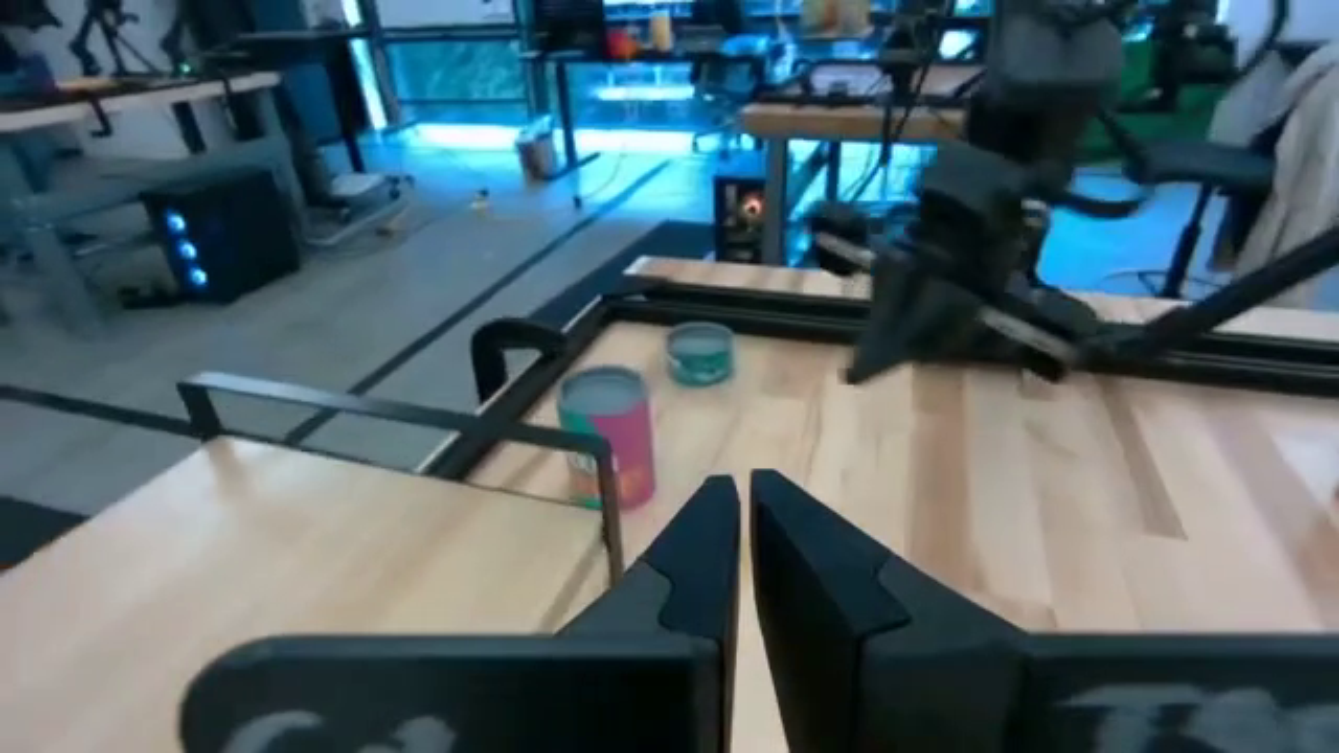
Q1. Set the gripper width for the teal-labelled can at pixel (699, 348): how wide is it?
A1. 5.9 cm

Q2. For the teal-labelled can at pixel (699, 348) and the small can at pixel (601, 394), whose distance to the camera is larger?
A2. the teal-labelled can

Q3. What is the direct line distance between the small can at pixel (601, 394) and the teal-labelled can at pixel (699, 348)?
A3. 17.9 cm

